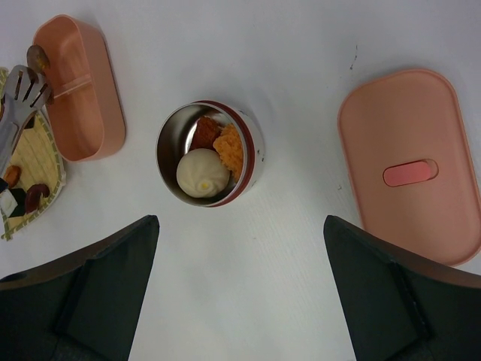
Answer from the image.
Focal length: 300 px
Prompt: If you edit the photo so the white bun and the pink lid trade places, would the pink lid then be on the right or left of the white bun?
Response: Left

Prompt: If the hand sits mid-frame, which side of it, left or right, has less room to spare because of the pink lid?
Response: Right

